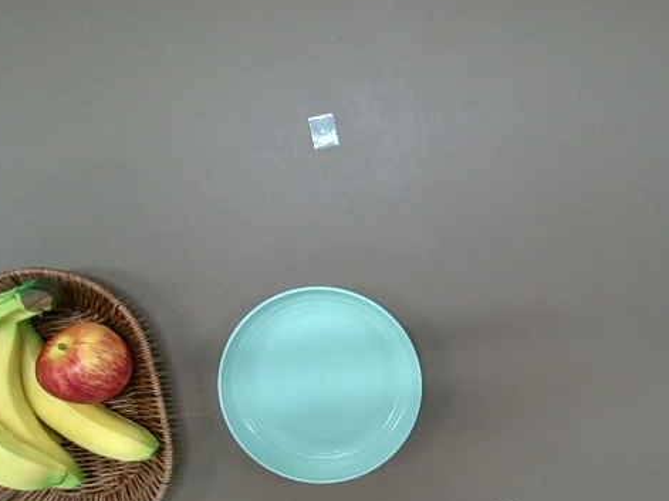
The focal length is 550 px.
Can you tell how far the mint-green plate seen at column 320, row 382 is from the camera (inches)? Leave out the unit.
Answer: 21.8
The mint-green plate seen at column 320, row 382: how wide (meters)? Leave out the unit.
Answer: 0.198
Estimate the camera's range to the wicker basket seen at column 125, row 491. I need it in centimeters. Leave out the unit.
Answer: 56.1
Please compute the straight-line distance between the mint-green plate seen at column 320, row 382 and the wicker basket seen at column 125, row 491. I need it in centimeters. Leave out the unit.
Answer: 23.1
